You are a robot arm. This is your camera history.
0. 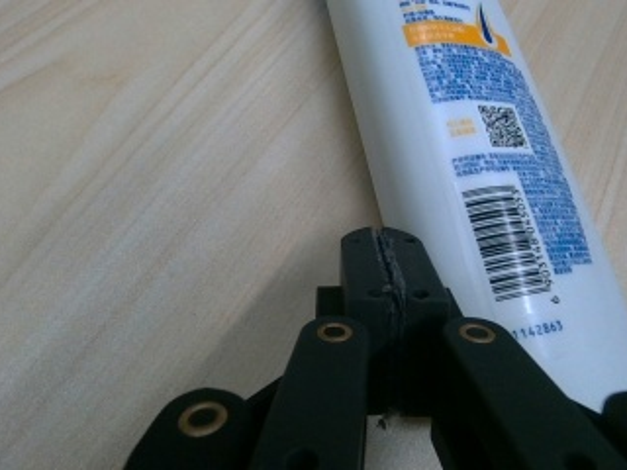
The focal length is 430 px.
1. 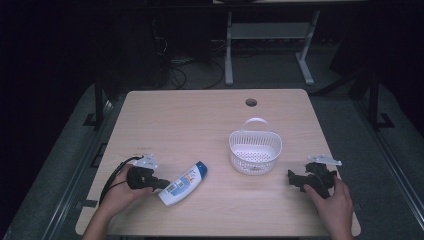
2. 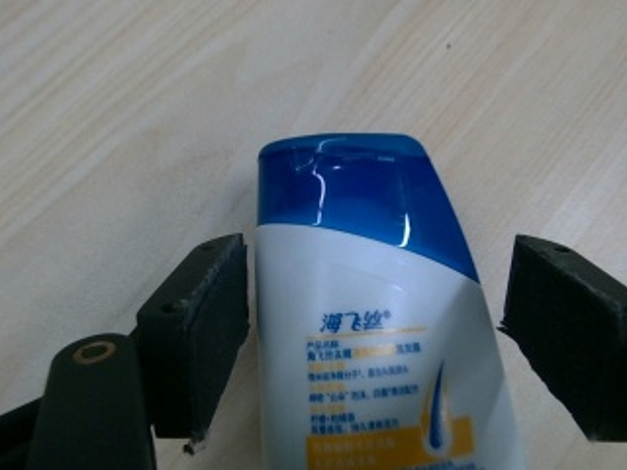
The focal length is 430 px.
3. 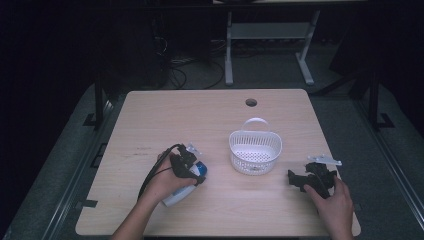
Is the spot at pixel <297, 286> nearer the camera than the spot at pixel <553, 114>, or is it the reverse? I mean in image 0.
The spot at pixel <297, 286>, I think.
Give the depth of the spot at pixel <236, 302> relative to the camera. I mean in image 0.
11.9 cm from the camera.
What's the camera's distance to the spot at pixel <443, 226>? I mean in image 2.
Around 9.4 cm.
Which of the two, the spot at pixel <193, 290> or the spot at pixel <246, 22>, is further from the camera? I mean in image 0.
The spot at pixel <246, 22>, I'd say.
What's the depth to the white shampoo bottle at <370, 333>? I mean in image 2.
Around 8.6 cm.
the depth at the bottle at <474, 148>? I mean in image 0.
About 10.7 cm.
